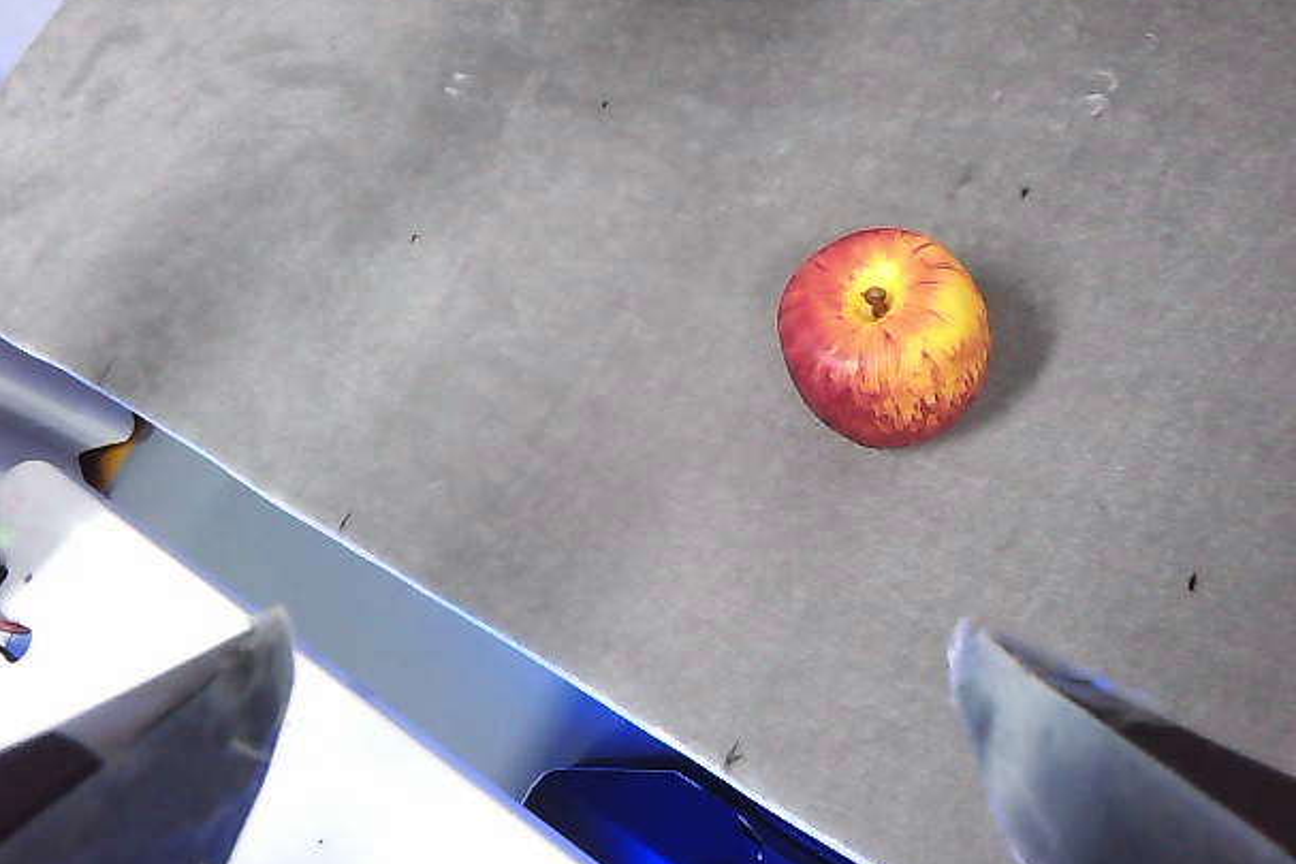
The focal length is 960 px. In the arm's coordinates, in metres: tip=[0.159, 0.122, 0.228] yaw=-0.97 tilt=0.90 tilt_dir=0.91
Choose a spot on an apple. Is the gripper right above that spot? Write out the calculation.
Apple: at (884, 336)
Going straight down, the gripper lands at: (860, 828)
Gap right in the picture ~ 0.033 m
Gap up in the picture ~ 0.141 m
Picture right, in the arm's axes = (cos(yaw), sin(yaw)) = (cos(-0.97), sin(-0.97)) = (0.565, -0.825)
Picture up, in the arm's axes = (-sin(yaw), cos(yaw)) = (0.825, 0.565)
Move = gap right * picture right + gap up * picture up = 0.033 * (0.565, -0.825) + 0.141 * (0.825, 0.565) = (0.135, 0.052) m
Target = tip + move = (0.159, 0.122) + (0.135, 0.052) = (0.294, 0.174) m
Distance to move = sqrt(0.135**2 + 0.052**2) = 0.145 m
Lined up (within 0.02 m)? 0.145 >= 0.02, so no
